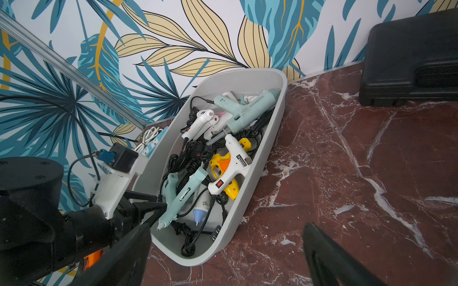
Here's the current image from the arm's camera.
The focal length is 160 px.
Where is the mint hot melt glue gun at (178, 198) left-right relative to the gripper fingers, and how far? left 10.5 cm
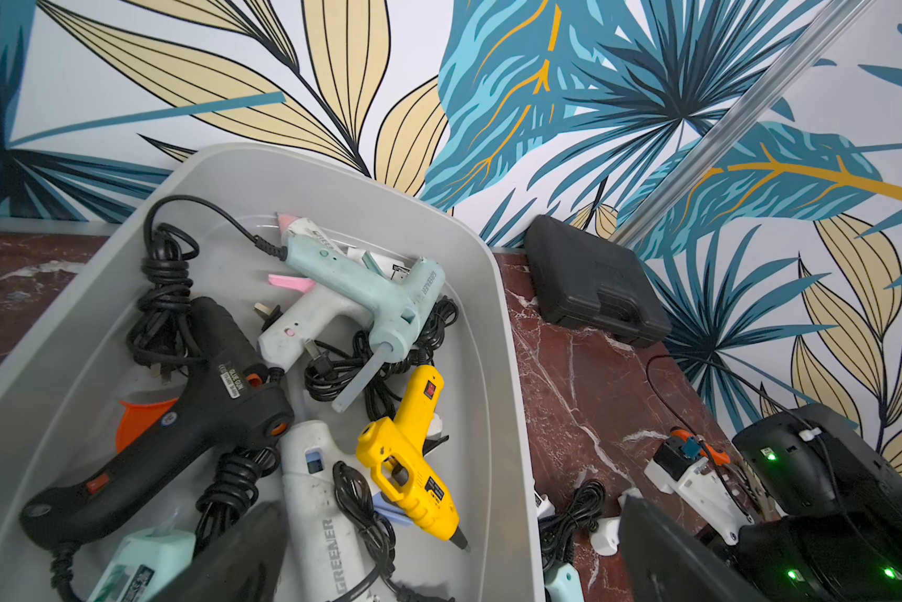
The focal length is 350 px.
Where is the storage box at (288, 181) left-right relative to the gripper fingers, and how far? left 18.0 cm
